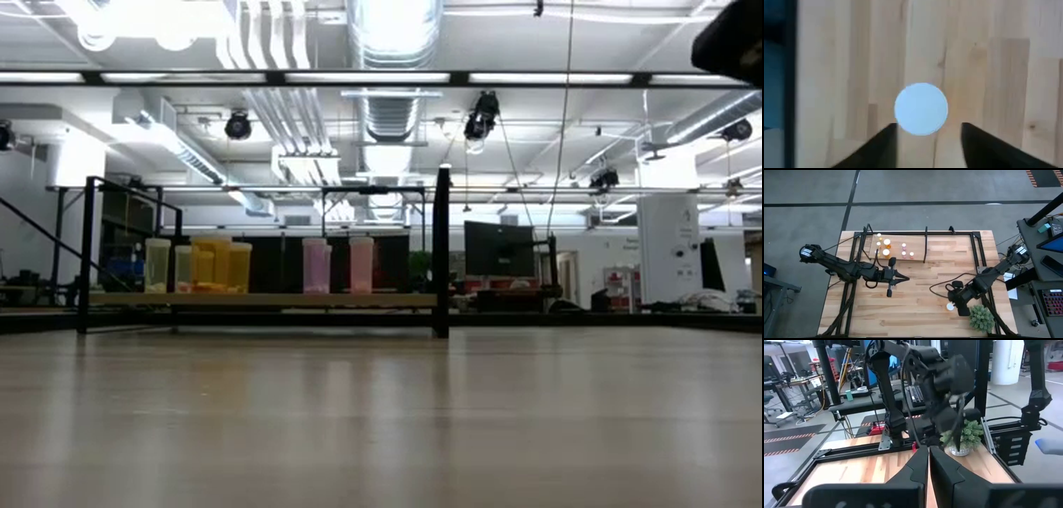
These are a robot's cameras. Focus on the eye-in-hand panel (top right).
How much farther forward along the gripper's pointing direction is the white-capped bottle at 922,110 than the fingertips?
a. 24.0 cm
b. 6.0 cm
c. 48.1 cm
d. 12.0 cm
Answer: b
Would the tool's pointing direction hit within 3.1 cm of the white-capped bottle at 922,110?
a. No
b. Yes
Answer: b
